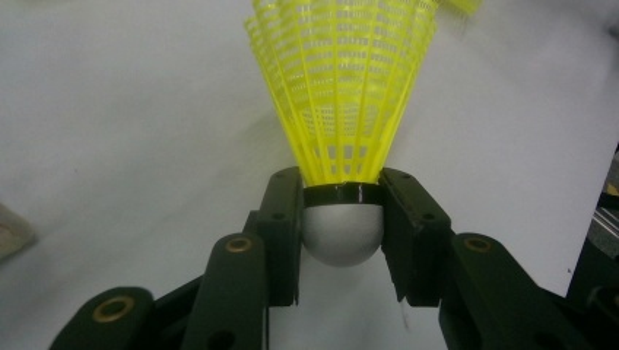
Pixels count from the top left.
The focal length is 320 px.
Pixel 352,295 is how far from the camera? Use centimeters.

12.1 cm, roughly.

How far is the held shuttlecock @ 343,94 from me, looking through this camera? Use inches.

3.0 in or so.

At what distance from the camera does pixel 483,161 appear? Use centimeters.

I'd say 17.2 cm.

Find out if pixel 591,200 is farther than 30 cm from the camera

no

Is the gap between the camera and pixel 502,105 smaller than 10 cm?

no

